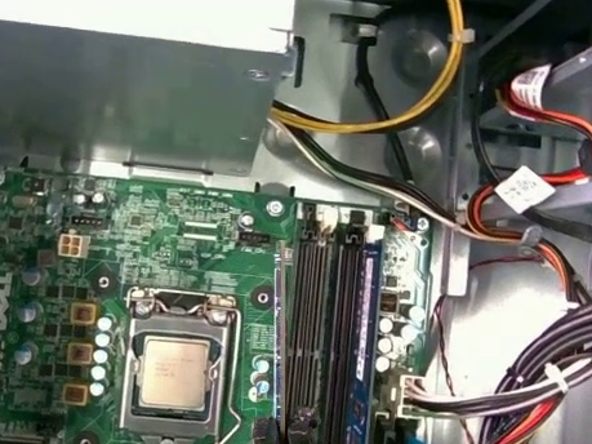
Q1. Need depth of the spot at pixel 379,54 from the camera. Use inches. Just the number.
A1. 10.8

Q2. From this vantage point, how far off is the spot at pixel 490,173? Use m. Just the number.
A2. 0.200

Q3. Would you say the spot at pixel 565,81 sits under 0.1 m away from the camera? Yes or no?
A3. no

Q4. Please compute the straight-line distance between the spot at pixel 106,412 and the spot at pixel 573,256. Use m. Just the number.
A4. 0.224

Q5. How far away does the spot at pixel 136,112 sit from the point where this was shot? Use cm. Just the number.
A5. 15.9

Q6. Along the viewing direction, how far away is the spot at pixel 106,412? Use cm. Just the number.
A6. 22.7

